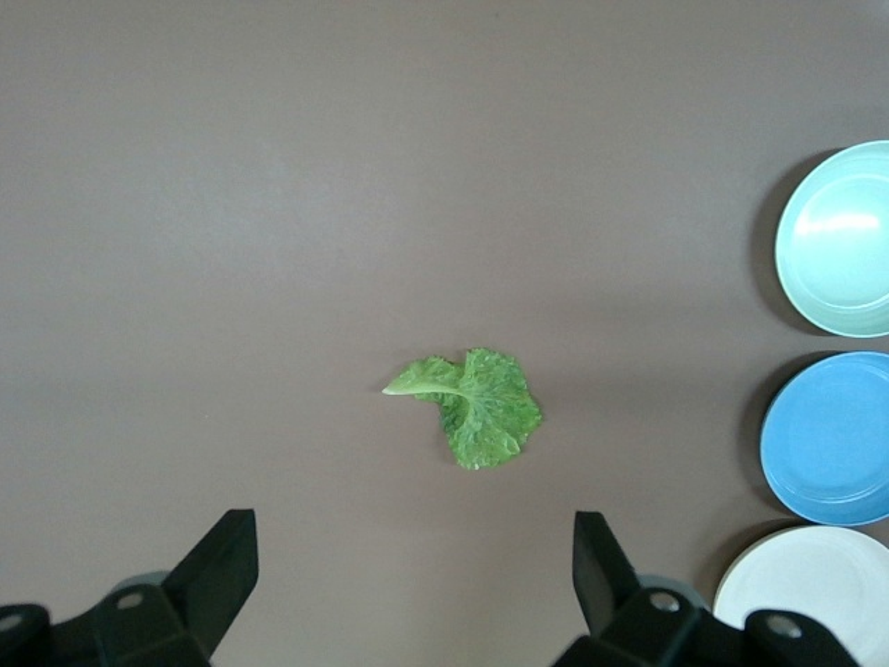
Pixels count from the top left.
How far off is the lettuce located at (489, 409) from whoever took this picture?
59.2 cm

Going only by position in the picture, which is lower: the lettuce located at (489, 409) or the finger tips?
the finger tips

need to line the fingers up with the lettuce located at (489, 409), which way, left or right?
right

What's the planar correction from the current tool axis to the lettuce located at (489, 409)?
right 5.4 cm and down 5.2 cm

